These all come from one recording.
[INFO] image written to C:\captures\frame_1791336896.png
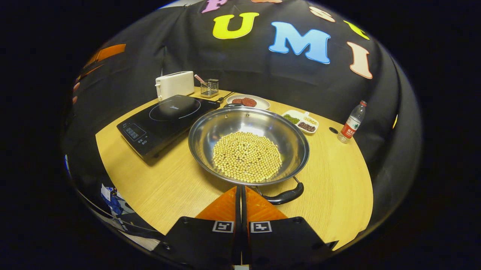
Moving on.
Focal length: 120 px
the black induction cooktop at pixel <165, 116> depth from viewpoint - 32.6 cm
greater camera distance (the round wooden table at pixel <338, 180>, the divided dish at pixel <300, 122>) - the divided dish
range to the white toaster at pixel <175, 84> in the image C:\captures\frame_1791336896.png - 49.2 cm
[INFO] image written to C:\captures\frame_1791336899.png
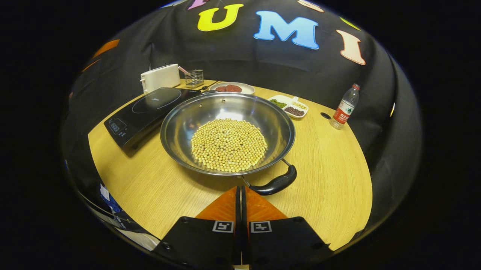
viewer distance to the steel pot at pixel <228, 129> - 29.4 cm
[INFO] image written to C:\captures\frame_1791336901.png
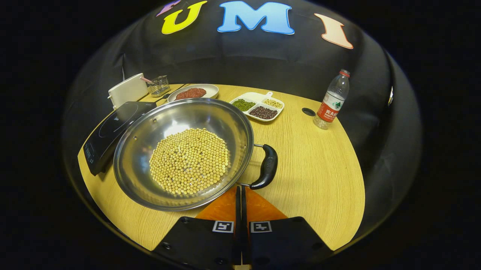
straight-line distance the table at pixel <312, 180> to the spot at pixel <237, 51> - 63.1 cm
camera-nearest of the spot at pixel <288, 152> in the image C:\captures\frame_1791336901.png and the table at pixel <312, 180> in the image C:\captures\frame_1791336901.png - the table at pixel <312, 180> in the image C:\captures\frame_1791336901.png
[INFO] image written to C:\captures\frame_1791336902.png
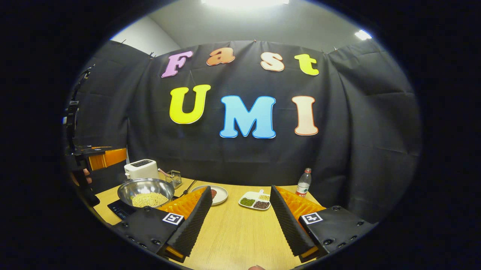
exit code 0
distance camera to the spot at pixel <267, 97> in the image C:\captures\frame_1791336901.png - 42.5 cm
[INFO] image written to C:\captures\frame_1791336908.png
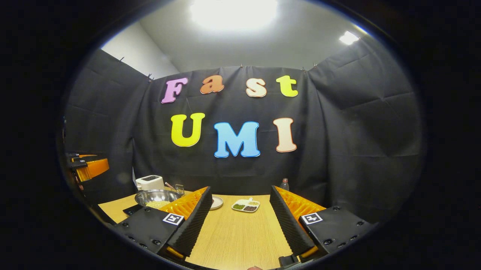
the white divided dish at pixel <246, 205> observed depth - 65.2 cm
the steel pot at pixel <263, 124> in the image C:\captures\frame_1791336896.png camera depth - 35.7 cm
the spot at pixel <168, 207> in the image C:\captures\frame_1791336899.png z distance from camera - 14.5 cm
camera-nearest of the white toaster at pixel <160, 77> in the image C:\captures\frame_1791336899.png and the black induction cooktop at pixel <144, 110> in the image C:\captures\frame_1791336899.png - the black induction cooktop
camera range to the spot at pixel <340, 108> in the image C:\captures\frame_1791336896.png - 53.2 cm
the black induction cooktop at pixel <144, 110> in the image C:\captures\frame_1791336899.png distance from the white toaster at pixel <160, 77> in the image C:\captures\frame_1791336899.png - 32.0 cm
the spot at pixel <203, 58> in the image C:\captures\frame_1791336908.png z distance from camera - 189.0 cm
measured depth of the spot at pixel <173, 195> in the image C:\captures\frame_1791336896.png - 18.6 cm
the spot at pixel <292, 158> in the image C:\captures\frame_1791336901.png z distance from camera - 24.6 cm
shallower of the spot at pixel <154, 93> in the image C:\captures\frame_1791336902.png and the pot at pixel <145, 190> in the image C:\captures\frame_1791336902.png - the pot at pixel <145, 190> in the image C:\captures\frame_1791336902.png
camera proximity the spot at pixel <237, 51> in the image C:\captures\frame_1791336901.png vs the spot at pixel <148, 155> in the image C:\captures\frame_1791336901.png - the spot at pixel <148, 155> in the image C:\captures\frame_1791336901.png
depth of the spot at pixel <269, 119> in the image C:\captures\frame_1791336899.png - 28.5 cm
